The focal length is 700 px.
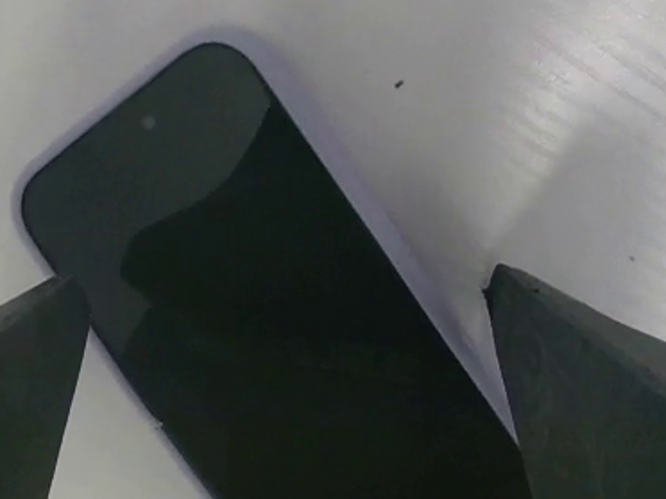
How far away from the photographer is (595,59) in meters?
0.138

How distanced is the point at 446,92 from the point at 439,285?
42 mm

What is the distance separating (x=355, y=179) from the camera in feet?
0.503

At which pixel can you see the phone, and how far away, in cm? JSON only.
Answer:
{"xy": [274, 356], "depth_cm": 16.2}

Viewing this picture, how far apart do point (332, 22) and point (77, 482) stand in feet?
0.459

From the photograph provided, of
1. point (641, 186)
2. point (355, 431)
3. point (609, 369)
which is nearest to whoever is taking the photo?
point (609, 369)

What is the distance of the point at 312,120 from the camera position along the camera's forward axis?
152mm

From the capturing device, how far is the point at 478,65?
14.3 cm

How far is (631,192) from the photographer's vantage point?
0.469 feet

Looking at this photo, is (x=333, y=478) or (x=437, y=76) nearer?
(x=437, y=76)

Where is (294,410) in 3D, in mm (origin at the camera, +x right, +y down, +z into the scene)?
(-9, 37, 165)

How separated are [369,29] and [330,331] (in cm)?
6.6

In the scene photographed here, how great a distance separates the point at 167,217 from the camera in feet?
0.520

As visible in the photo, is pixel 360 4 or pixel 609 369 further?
pixel 360 4

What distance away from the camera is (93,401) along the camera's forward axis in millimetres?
184

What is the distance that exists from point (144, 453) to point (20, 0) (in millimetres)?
118

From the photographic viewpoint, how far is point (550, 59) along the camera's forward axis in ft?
0.458

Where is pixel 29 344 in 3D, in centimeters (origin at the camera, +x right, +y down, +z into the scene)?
(-5.1, 1.6, 11.6)
